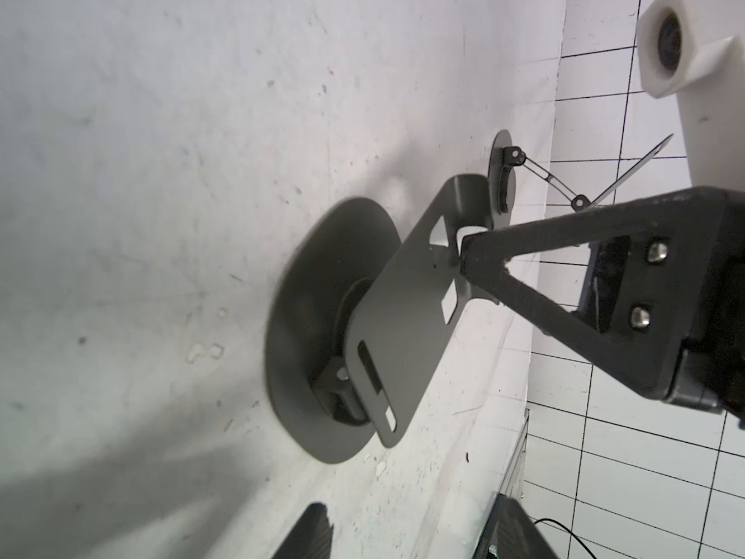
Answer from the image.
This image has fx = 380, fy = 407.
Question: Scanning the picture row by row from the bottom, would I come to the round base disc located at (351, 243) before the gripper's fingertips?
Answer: No

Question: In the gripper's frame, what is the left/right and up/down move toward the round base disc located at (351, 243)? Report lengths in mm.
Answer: Left by 15 millimeters, up by 49 millimeters

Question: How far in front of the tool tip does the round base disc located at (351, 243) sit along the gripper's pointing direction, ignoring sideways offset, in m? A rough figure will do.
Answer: 0.06 meters

